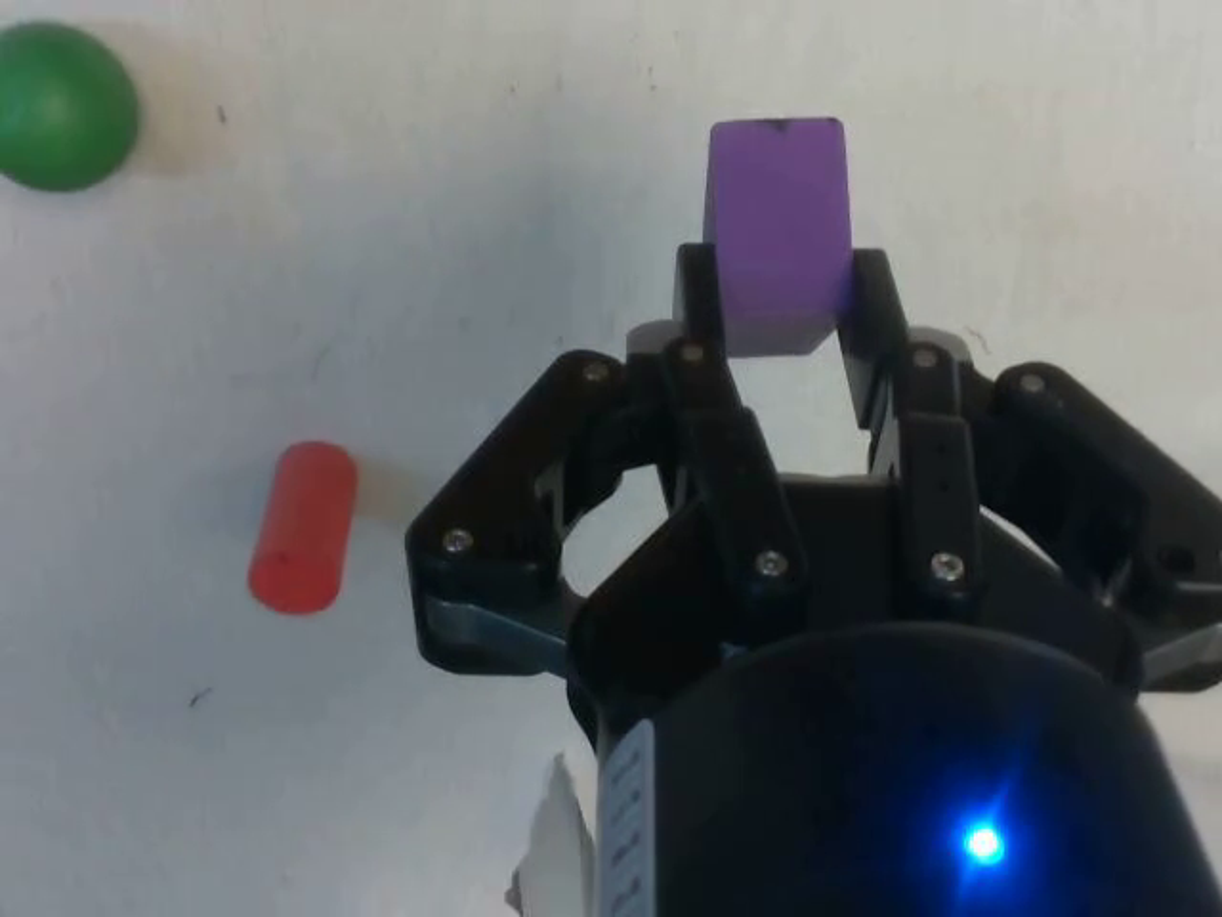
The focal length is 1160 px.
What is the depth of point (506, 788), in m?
0.54
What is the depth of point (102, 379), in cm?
39.3
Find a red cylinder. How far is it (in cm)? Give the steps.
Location: (294, 577)
Edges: (264, 517), (345, 538)
Span in pixels = √((345 - 264)² + (538 - 517)²) = 84 px
Real span ≈ 2.7 cm
Distance from the camera = focal length · real span / span in pixels = 1160 · 2.7 / 84 = 37.3 cm
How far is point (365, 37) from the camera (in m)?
0.34
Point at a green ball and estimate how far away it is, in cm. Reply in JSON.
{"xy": [69, 109], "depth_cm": 30.7}
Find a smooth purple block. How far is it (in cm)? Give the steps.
Location: (778, 230)
Edges: (774, 122), (781, 353)
Span in pixels = √((781 - 774)² + (353 - 122)²) = 231 px
Real span ≈ 4.3 cm
Distance from the camera = focal length · real span / span in pixels = 1160 · 4.3 / 231 = 21.6 cm
